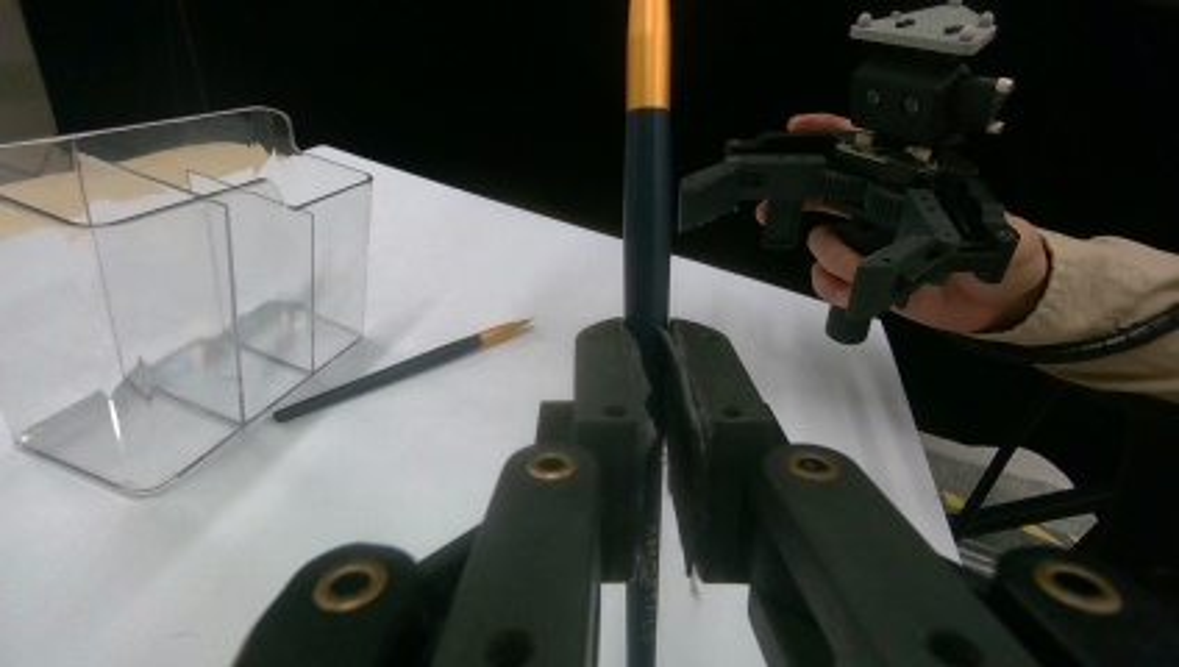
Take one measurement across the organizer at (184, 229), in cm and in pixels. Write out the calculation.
Physical size ≈ 13.4 cm
Edges: (186, 120), (186, 471)
Apparent size = 471 - 120 = 351 px
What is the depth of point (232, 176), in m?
0.260
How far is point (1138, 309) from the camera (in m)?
0.313
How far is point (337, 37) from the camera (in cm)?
99.5
